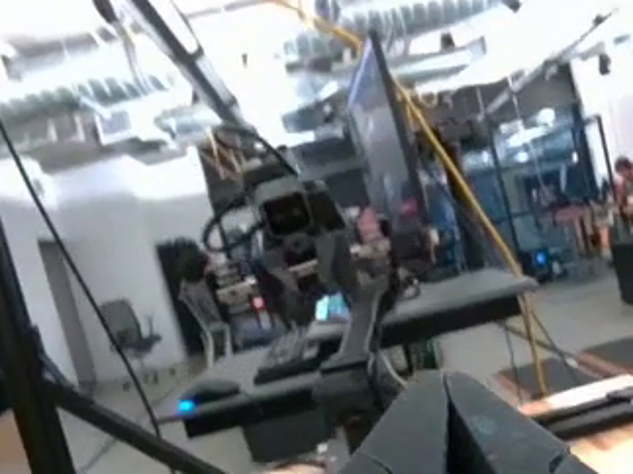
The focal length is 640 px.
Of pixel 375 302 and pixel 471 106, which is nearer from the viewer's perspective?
pixel 375 302

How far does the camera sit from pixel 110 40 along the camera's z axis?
4.413 m

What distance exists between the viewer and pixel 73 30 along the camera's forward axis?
4.270 m

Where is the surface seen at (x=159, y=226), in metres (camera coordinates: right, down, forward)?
(-1.257, -0.076, 5.365)

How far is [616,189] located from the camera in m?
5.075

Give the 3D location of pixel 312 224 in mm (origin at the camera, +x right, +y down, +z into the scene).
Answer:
(-2, -11, 624)

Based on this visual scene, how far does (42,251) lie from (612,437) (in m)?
4.923

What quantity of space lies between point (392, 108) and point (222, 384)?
0.621 meters

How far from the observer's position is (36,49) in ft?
14.369

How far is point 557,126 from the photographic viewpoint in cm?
536.5

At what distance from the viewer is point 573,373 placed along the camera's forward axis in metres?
3.538

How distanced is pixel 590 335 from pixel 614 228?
1151mm

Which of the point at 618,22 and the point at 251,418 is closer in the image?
the point at 251,418

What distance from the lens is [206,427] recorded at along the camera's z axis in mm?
1199

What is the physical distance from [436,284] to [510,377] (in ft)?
8.561

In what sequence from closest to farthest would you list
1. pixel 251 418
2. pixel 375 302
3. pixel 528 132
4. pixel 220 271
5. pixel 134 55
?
pixel 220 271 < pixel 375 302 < pixel 251 418 < pixel 134 55 < pixel 528 132

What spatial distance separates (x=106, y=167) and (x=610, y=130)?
13.744 feet

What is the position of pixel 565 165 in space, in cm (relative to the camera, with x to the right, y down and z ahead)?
(216.9, -62.3, 535.9)

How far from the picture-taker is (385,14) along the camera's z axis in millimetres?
4734

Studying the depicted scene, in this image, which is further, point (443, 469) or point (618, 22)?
point (618, 22)

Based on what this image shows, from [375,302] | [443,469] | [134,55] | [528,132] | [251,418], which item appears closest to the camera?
[443,469]

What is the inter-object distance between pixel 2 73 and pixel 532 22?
387.9cm

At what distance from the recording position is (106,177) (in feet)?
17.580
